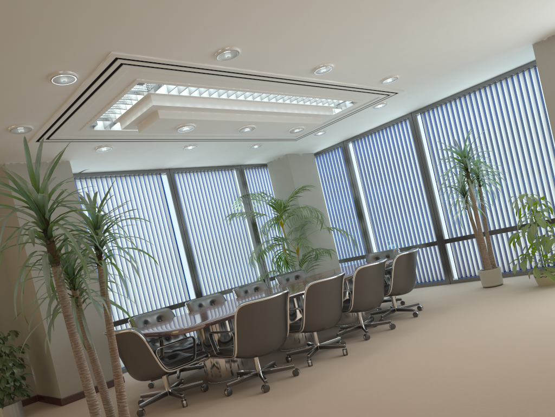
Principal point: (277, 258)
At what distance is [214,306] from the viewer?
591 centimetres

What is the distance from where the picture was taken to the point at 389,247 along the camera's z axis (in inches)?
362

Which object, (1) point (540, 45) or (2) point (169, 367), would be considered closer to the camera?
(2) point (169, 367)

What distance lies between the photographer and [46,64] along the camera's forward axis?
12.1 ft

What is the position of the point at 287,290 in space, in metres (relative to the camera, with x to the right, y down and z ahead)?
(0.10, 0.30, 4.57)

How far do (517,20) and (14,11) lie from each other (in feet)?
15.8

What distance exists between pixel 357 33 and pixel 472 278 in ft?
16.3

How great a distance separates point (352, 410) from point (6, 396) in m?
4.21

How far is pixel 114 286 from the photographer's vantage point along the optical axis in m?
7.32

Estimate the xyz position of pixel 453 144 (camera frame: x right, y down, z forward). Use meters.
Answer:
(2.92, -1.90, 7.92)

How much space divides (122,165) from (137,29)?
400 cm

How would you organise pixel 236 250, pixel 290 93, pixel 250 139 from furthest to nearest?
1. pixel 236 250
2. pixel 250 139
3. pixel 290 93

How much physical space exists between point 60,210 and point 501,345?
17.5ft

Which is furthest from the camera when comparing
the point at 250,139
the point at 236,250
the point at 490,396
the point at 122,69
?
the point at 236,250

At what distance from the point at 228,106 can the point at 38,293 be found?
323 cm

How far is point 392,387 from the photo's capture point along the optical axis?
3.70 m

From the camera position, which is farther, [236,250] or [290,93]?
[236,250]

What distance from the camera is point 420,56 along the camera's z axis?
552cm

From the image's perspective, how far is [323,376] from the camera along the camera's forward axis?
175 inches

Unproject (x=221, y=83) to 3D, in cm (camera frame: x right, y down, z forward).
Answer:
(-57, -180, 492)

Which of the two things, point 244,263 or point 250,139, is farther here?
point 244,263

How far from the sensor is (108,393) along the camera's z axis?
8.51 ft

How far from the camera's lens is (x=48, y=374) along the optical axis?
6049 millimetres
